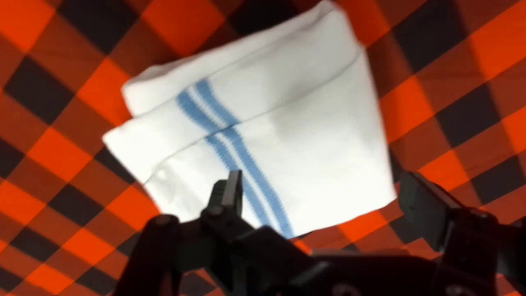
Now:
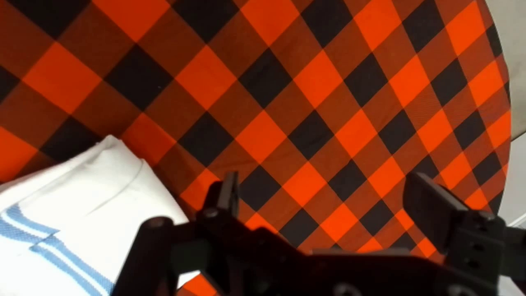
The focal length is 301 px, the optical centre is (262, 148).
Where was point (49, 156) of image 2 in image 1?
[233, 28]
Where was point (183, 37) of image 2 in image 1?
out of view
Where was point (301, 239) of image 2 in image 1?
[493, 196]
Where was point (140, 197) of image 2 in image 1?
[341, 95]
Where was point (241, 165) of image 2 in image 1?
[459, 79]
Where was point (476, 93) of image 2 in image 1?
out of view
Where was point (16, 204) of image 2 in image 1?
[201, 80]
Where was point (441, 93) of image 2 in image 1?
out of view
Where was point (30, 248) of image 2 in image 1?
[201, 138]
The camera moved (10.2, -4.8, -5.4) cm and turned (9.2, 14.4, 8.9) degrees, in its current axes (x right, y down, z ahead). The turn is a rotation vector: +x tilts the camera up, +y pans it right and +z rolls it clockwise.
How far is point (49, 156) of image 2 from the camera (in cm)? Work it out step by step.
Match in image 1: (233, 28)
Lens distortion: small
Without the rotation = (233, 28) rotated by (-9.2, -14.4, -8.9) degrees = (141, 87)
Disparity in x = 141 − 49 = 92 px
Pixels from centre = 141 − 262 = -121 px
Depth = (focal length × move right − pixels from centre × move ahead) / disparity = (301 × 10.2 − (-121) × (-5.4)) / 92 = (3070.2 − 653.4) / 92 = 2416.8 / 92 = 26.3 cm
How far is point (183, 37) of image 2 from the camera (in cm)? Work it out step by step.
Match in image 1: out of view, so can't triangulate
Depth by eye ≈ 25.1 cm
